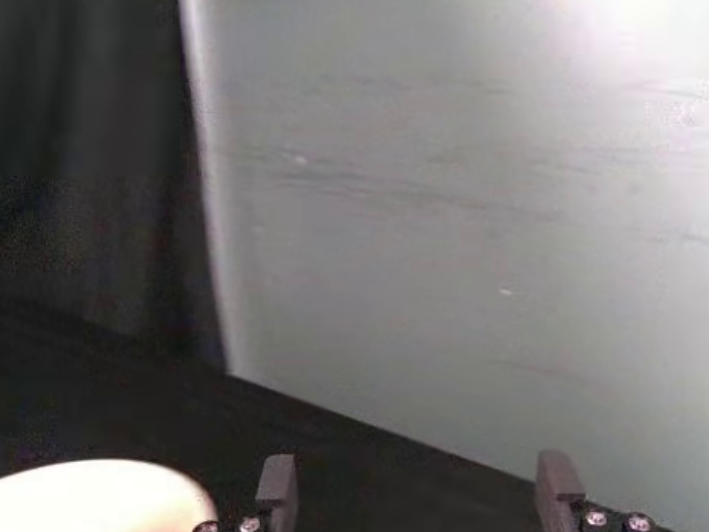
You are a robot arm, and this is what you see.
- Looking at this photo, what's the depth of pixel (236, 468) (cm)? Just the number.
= 44.2
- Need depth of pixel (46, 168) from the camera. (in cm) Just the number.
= 85.0
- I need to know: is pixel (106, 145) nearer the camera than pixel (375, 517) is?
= nope
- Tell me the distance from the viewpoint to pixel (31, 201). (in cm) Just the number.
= 84.9
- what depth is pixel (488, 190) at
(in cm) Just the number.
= 71.0
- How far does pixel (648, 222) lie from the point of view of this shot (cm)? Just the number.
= 61.4
